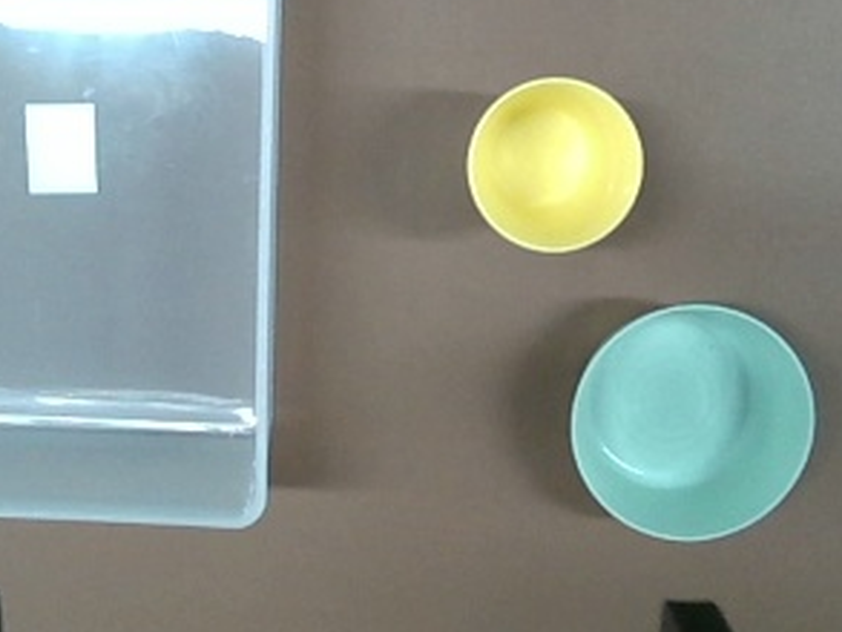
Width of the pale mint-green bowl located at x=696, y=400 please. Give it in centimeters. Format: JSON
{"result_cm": 12.0}
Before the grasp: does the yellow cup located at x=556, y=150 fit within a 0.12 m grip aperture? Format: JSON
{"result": true}
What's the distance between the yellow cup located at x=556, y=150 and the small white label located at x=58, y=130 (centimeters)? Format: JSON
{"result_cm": 25.3}
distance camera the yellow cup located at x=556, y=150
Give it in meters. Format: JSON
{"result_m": 0.564}
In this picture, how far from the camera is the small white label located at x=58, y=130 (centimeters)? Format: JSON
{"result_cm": 56.7}
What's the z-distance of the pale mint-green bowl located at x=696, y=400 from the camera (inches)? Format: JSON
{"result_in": 23.1}
